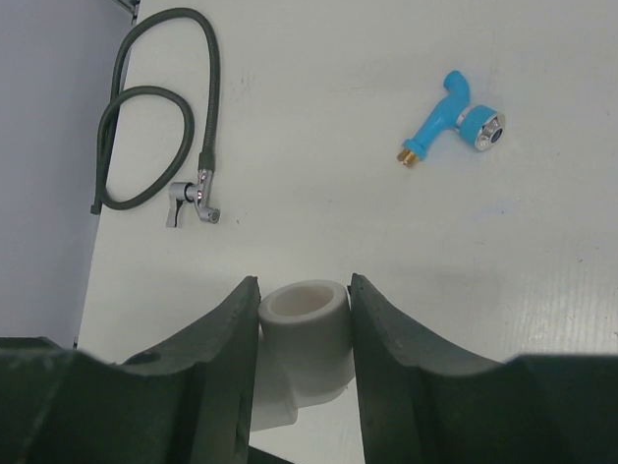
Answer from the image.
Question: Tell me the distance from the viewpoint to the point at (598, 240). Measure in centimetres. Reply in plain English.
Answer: Close to 33.2 cm.

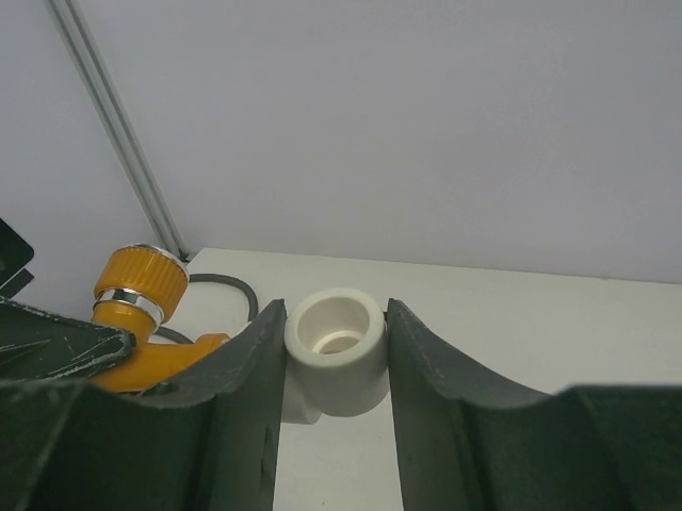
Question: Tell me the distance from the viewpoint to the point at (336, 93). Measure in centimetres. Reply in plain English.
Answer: Close to 54.7 cm.

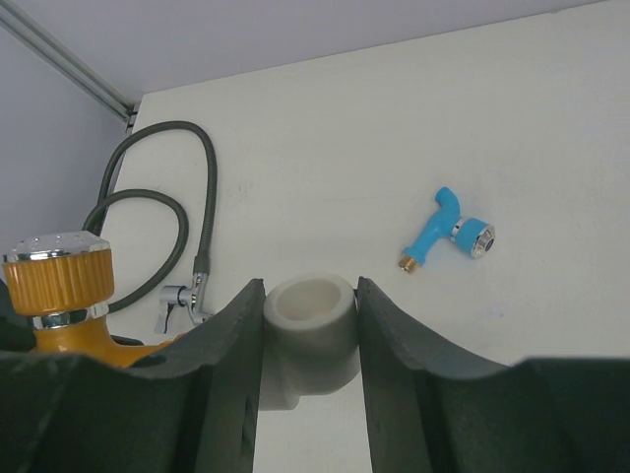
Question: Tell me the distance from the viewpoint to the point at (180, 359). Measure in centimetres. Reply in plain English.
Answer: Close to 7.6 cm.

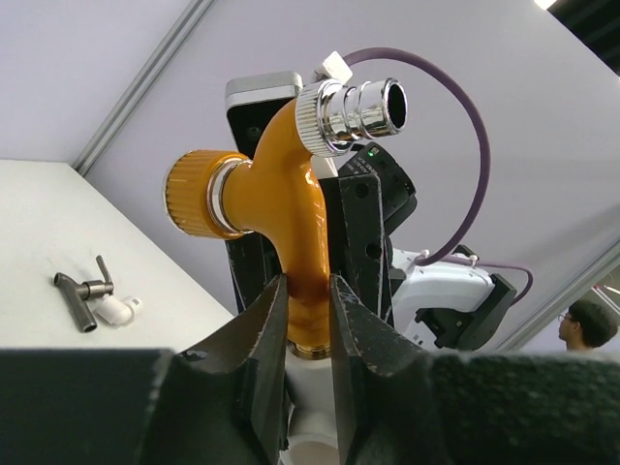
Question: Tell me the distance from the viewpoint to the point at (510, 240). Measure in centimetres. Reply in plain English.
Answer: Close to 81.8 cm.

